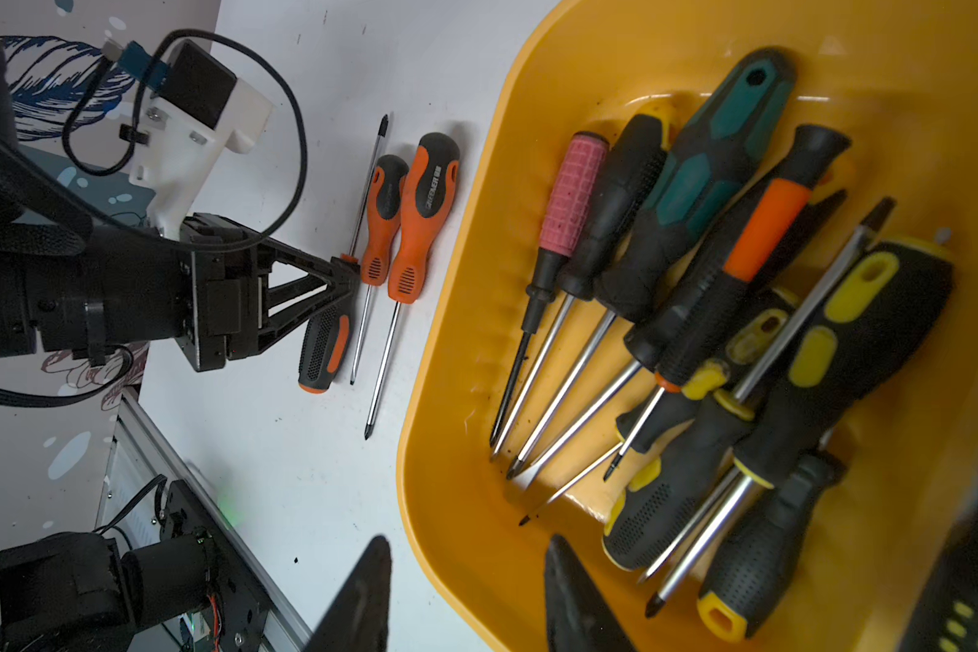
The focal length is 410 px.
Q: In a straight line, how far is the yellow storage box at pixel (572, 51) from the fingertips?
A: About 18.5 centimeters straight-line.
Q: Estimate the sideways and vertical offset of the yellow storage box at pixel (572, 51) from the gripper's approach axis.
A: Shift 4.6 centimeters to the right and 10.5 centimeters up.
